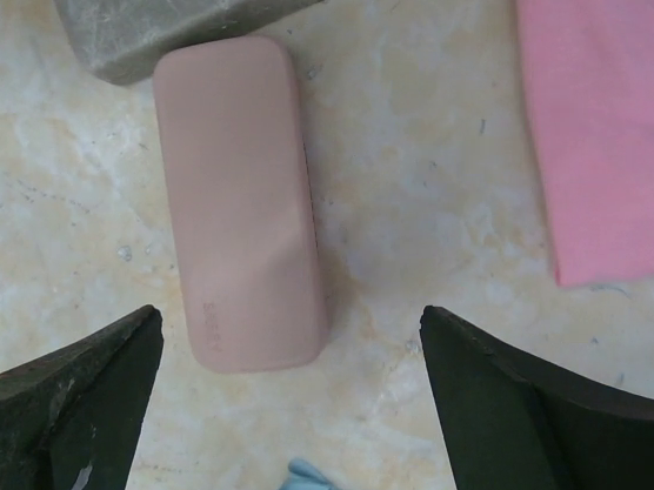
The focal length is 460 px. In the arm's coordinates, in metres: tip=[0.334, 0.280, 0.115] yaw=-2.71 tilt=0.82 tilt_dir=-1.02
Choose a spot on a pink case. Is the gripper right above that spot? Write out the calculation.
Pink case: at (226, 95)
Going straight down, the gripper lands at: (314, 286)
Offset right in the picture ~ -0.043 m
Offset up in the picture ~ 0.090 m
Picture right, in the arm's axes = (cos(yaw), sin(yaw)) = (cos(-2.71), sin(-2.71)) = (-0.908, -0.418)
Picture up, in the arm's axes = (-sin(yaw), cos(yaw)) = (0.418, -0.908)
Move = offset right * picture right + offset up * picture up = -0.043 * (-0.908, -0.418) + 0.090 * (0.418, -0.908) = (0.077, -0.064) m
New position = tip + move = (0.334, 0.280) + (0.077, -0.064) = (0.411, 0.216) m
Distance to move = sqrt(0.077**2 + (-0.064)**2) = 0.100 m
Lined up (within 0.02 m)? 0.100 >= 0.02, so no
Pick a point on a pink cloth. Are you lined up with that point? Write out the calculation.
Pink cloth: at (600, 26)
Going straight down, the gripper lands at: (314, 286)
Offset right in the picture ~ 0.126 m
Offset up in the picture ~ 0.119 m
Picture right, in the arm's axes = (cos(yaw), sin(yaw)) = (cos(-2.71), sin(-2.71)) = (-0.908, -0.418)
Picture up, in the arm's axes = (-sin(yaw), cos(yaw)) = (0.418, -0.908)
Move = offset right * picture right + offset up * picture up = 0.126 * (-0.908, -0.418) + 0.119 * (0.418, -0.908) = (-0.065, -0.161) m
New position = tip + move = (0.334, 0.280) + (-0.065, -0.161) = (0.269, 0.119) m
Distance to move = sqrt((-0.065)**2 + (-0.161)**2) = 0.174 m
Lined up (within 0.02 m)? 0.174 >= 0.02, so no
